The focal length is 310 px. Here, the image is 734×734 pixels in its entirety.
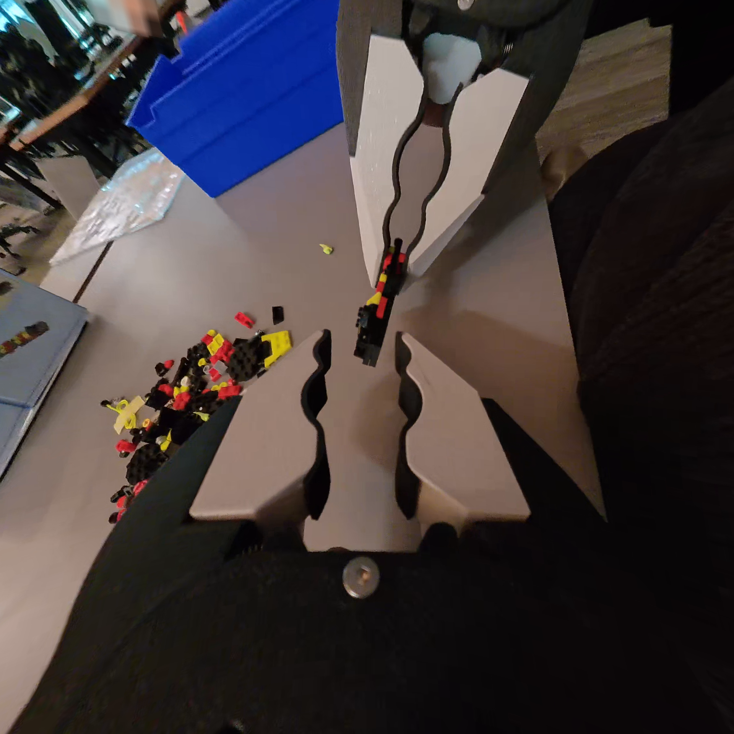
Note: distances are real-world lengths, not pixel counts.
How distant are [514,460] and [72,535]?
13.14 inches

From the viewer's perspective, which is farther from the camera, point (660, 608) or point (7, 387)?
point (7, 387)

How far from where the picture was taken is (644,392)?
0.095m

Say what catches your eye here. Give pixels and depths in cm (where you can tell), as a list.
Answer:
- blue bin (242, 99): 31.8 cm
- instruction booklet (28, 357): 34.7 cm
- clear plastic bag (127, 198)
- table (222, 254): 33.9 cm

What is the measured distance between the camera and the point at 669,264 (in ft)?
0.348

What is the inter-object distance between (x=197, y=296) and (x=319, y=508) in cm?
27.4

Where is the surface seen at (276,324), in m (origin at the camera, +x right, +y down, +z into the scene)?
(-0.075, -0.035, 0.256)

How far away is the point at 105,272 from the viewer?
1.458 feet

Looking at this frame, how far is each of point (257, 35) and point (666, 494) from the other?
1.403 ft

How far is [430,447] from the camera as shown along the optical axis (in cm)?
7.8

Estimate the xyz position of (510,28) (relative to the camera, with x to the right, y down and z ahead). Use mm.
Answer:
(53, -125, 114)

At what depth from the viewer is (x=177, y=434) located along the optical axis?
0.223 meters

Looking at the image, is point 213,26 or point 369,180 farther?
point 213,26

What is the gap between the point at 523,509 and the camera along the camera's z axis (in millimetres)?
64

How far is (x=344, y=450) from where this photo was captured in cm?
18.4

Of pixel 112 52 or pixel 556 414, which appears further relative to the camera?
pixel 112 52

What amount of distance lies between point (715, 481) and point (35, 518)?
434mm

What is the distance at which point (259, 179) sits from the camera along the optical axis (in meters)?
0.382
